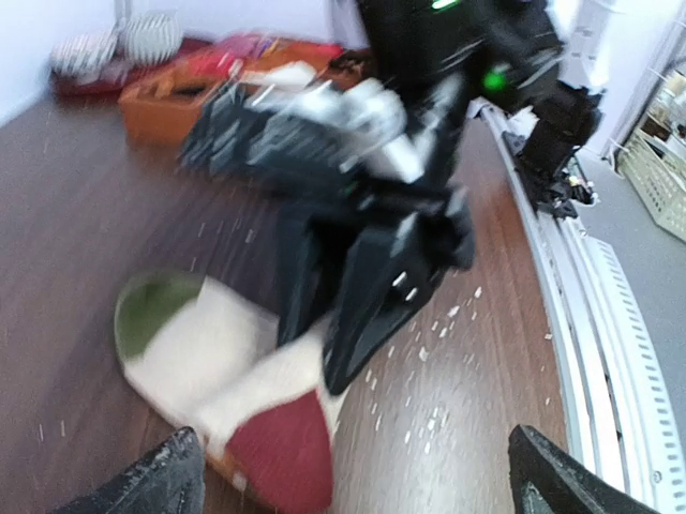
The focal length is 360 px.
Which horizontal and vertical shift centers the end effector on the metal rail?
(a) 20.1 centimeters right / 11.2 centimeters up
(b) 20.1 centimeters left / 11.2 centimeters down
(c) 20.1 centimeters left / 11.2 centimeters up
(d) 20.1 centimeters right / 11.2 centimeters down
d
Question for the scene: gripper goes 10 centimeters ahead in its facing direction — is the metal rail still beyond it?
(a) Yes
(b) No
b
